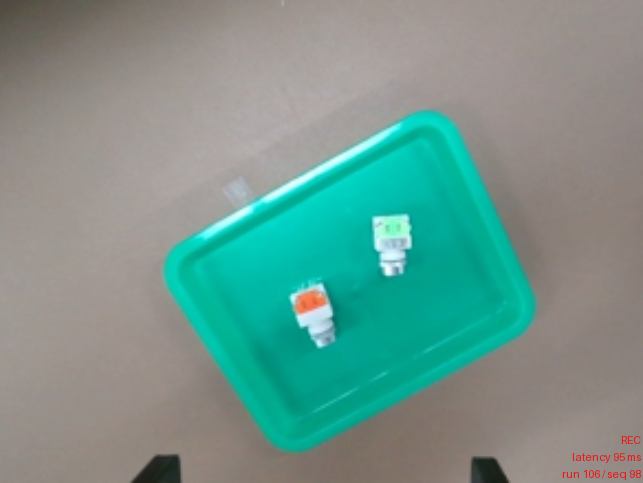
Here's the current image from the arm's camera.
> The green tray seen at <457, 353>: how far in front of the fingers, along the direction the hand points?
~37.8 centimetres
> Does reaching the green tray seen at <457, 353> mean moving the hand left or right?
Right
